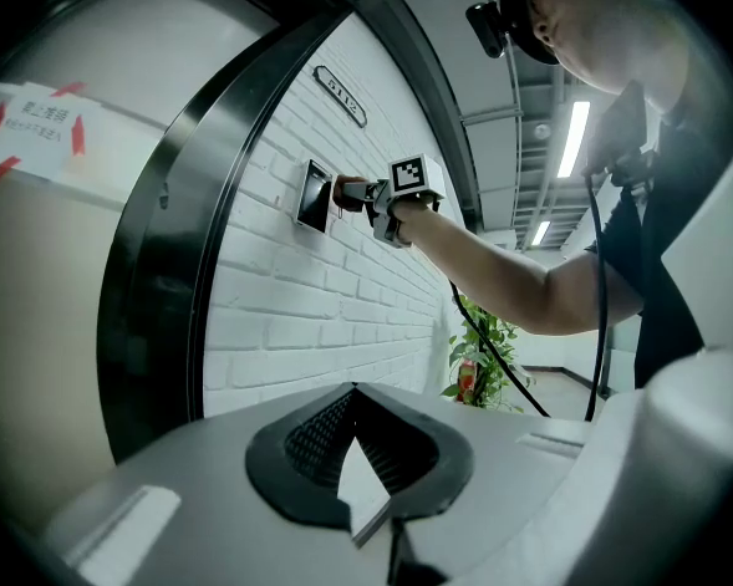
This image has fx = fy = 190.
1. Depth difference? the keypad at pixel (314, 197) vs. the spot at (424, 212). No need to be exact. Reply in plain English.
Roughly 53 mm.
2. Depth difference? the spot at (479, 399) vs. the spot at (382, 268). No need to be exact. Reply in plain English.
Roughly 512 mm.
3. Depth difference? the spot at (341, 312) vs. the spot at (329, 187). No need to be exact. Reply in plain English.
Roughly 75 mm.
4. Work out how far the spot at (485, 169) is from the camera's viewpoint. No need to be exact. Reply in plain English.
Depth: 2101 mm.
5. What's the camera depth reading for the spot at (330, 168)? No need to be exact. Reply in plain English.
Its depth is about 428 mm.
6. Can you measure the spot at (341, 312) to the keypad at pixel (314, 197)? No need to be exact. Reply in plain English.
Best guess: 276 mm.
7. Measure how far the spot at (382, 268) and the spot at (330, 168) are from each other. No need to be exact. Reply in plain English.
350 mm or so.
